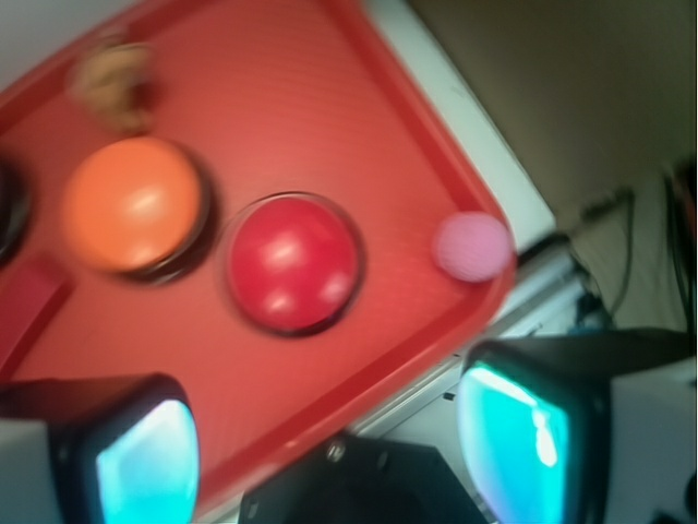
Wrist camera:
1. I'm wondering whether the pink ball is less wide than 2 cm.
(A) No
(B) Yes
A
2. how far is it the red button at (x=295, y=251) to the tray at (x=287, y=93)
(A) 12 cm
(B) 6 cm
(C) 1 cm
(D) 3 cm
A
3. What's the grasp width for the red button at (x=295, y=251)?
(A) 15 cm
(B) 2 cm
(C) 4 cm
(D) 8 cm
D
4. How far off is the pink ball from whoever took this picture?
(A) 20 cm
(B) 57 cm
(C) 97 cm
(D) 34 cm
A
